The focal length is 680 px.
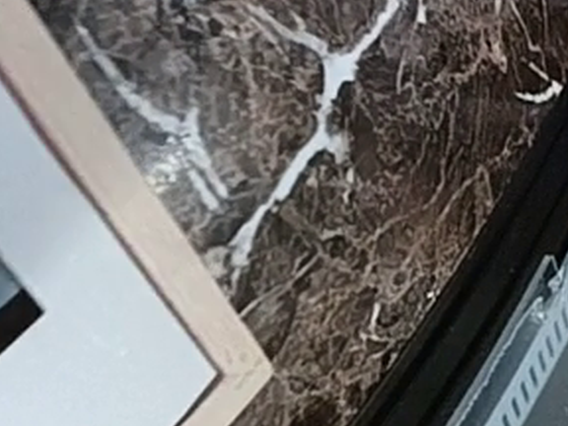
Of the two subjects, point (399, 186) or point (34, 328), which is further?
point (399, 186)

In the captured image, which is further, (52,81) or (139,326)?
(139,326)

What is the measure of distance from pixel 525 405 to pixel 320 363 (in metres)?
0.176

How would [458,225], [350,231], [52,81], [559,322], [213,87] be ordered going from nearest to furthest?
[52,81] < [213,87] < [350,231] < [458,225] < [559,322]

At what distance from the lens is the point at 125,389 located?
0.170 m

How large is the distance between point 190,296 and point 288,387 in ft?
0.238

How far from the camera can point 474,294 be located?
309 mm

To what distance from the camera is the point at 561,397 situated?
15.40 inches

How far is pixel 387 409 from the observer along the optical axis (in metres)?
0.274

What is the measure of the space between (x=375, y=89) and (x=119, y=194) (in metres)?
0.124

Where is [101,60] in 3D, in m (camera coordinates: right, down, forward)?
(-0.049, -0.042, 0.176)

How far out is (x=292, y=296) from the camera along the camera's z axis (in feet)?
0.757

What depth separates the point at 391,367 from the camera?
274 mm

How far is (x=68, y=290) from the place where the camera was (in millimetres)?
157

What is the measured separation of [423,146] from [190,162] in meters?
0.113

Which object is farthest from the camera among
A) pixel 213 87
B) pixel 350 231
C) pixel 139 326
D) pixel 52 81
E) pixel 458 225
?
pixel 458 225

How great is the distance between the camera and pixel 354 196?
9.72 inches

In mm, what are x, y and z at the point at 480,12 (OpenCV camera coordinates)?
(93, -91, 297)

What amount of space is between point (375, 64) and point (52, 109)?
5.45 inches

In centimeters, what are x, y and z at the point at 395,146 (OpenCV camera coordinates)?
(4.4, -2.5, 26.1)

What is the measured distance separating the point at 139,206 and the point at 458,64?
17.8cm

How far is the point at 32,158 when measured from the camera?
0.147m

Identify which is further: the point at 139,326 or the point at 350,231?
the point at 350,231
